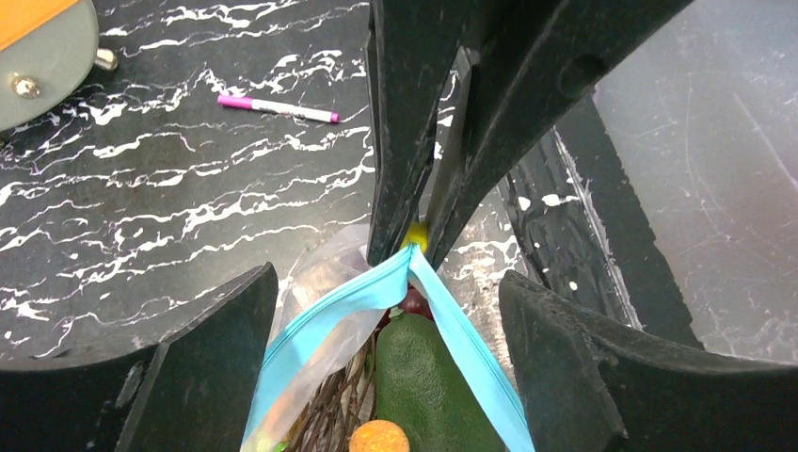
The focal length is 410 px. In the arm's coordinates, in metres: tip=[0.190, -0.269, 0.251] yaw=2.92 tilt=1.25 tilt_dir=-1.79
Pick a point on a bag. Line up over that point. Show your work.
Bag: at (375, 291)
Where the gripper would land: (386, 281)
Error right in the picture ≈ -0.003 m
Error up in the picture ≈ -0.008 m
Picture right, in the arm's axes = (cos(yaw), sin(yaw)) = (cos(2.92), sin(2.92)) = (-0.976, 0.220)
Picture up, in the arm's axes = (-sin(yaw), cos(yaw)) = (-0.220, -0.976)
Move = error right × picture right + error up × picture up = -0.003 × (-0.976, 0.220) + (-0.008) × (-0.220, -0.976) = (0.005, 0.007) m
Goal = tip + move = (0.190, -0.269) + (0.005, 0.007) = (0.195, -0.262) m
Length of the move = √(0.005² + 0.007²) = 0.009 m
Lined up to begin with (within 0.02 m)? 0.009 < 0.02, so yes
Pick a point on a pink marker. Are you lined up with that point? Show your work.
Pink marker: at (242, 103)
Where the gripper would land: (386, 281)
Error right in the picture ≈ -0.172 m
Error up in the picture ≈ 0.266 m
Picture right, in the arm's axes = (cos(yaw), sin(yaw)) = (cos(2.92), sin(2.92)) = (-0.976, 0.220)
Picture up, in the arm's axes = (-sin(yaw), cos(yaw)) = (-0.220, -0.976)
Move = error right × picture right + error up × picture up = -0.172 × (-0.976, 0.220) + 0.266 × (-0.220, -0.976) = (0.109, -0.297) m
Goal = tip + move = (0.190, -0.269) + (0.109, -0.297) = (0.299, -0.566) m
Length of the move = √(0.109² + (-0.297)²) = 0.316 m
Lined up (within 0.02 m)? 0.316 ≥ 0.02, so no
